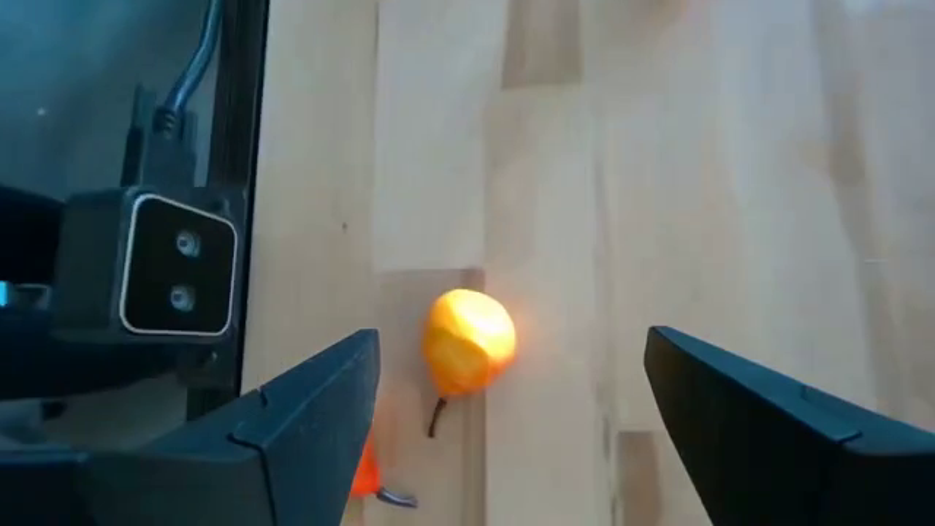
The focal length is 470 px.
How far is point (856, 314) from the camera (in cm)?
15.0
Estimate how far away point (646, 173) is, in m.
0.168
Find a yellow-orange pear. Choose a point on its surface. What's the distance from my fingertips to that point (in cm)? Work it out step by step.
Where the fingertips would meet: at (522, 343), depth ≈ 10.9 cm
Yellow-orange pear: at (468, 341), depth ≈ 14.2 cm
Ahead = object depth - fingertip depth = 14.2 - 10.9 = 3.3 cm
Right of the fingertips ≈ -1.3 cm
Down from the fingertips ≈ 0.5 cm
Total distance = √(ahead² + right² + down²) = √(3.3² + (-1.3)² + 0.5²) = 3.6 cm
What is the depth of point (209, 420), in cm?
6.3
